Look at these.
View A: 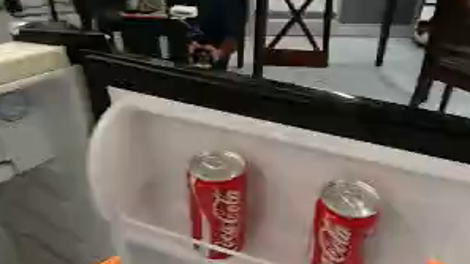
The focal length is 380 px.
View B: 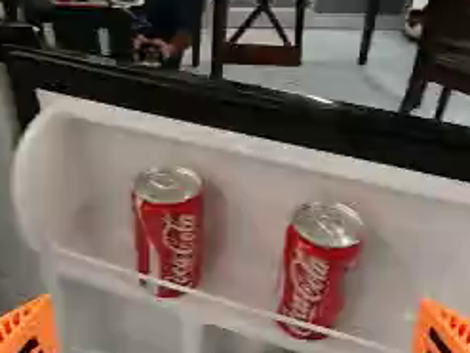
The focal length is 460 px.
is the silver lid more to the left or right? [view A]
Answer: Right
